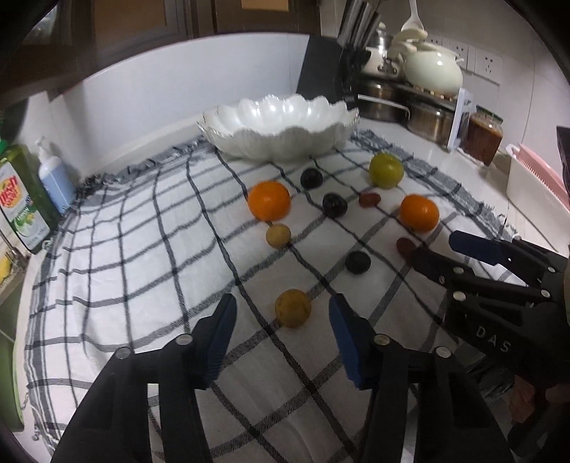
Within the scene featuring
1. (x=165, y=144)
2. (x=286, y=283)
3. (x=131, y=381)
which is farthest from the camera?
(x=165, y=144)

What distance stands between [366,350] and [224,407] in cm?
10.7

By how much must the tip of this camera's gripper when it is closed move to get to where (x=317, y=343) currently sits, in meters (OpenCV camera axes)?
(0.025, 0.037, 0.012)

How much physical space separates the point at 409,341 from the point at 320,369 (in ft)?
0.236

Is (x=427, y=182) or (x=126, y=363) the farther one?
(x=427, y=182)

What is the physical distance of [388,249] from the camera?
19.6cm

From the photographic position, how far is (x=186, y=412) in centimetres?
4.2

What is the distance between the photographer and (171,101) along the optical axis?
0.358 metres

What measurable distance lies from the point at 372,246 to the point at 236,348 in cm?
15.1

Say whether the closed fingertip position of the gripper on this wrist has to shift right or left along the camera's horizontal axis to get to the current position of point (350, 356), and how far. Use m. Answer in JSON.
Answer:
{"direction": "right", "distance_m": 0.027}

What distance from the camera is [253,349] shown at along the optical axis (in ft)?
0.464

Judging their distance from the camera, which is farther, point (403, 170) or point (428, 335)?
point (403, 170)

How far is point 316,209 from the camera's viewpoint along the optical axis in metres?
0.240

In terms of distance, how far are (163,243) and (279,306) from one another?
155mm

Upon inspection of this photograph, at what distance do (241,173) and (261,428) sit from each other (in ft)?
1.001

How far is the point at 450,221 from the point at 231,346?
0.282 metres

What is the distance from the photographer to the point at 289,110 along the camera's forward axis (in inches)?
16.96

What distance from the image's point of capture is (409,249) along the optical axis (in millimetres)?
180

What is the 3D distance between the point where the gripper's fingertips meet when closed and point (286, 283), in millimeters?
48

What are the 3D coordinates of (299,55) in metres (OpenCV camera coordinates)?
(0.048, -0.516, 0.438)

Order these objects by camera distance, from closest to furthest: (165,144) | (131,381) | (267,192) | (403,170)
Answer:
(131,381)
(267,192)
(403,170)
(165,144)

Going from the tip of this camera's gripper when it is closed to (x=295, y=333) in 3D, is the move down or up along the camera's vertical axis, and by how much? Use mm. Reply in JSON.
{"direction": "down", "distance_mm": 32}

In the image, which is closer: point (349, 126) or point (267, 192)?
point (267, 192)

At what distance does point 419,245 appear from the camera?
196mm

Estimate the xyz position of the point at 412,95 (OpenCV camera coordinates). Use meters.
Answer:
(0.326, -0.368, 0.383)

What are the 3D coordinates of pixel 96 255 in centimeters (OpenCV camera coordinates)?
(-24.7, 1.8, 21.2)

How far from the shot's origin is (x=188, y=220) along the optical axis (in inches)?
9.48
